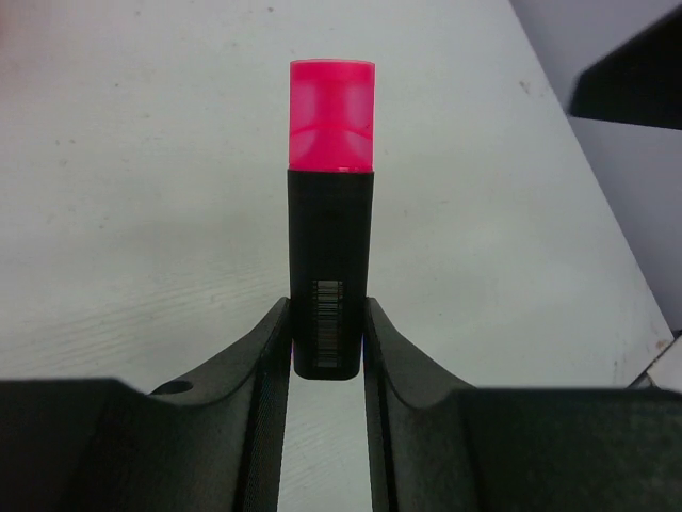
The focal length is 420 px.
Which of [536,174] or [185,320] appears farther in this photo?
[536,174]

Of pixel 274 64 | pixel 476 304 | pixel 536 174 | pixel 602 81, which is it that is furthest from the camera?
pixel 536 174

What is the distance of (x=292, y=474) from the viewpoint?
258 mm

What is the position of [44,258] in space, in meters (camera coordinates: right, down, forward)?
(-0.167, 0.000, 0.226)

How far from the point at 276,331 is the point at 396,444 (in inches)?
2.61

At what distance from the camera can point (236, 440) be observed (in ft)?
0.215

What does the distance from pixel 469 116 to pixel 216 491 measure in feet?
1.763

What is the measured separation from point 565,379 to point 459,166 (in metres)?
0.259

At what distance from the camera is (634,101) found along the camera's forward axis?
0.123 m

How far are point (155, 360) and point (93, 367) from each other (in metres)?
0.031

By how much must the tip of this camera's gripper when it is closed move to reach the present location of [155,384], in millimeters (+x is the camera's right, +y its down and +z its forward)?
(-101, 47, 86)

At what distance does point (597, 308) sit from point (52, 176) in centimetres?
58.8

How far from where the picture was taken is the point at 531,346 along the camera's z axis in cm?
43.2

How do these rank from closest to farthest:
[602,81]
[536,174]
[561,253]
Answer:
1. [602,81]
2. [561,253]
3. [536,174]

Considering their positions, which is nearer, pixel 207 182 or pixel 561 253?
pixel 207 182

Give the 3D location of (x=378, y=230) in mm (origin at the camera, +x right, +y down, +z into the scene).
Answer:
(28, -25, 370)

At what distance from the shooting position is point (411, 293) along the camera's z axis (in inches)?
14.39

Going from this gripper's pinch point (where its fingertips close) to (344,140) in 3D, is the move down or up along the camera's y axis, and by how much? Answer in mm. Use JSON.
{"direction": "up", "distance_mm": 60}

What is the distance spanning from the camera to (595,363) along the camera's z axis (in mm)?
487

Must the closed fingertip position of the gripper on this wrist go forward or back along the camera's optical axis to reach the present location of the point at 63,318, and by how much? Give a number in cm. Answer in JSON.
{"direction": "forward", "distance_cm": 7.3}

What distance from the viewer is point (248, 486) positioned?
7.4cm

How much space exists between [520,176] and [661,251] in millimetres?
312

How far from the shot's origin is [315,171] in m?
0.125

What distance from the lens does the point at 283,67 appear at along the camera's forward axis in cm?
37.6

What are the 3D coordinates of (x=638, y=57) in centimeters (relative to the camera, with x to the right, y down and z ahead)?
(8.3, -5.8, 11.8)

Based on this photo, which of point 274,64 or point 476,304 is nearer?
point 274,64

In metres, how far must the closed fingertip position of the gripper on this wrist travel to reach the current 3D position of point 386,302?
0.203
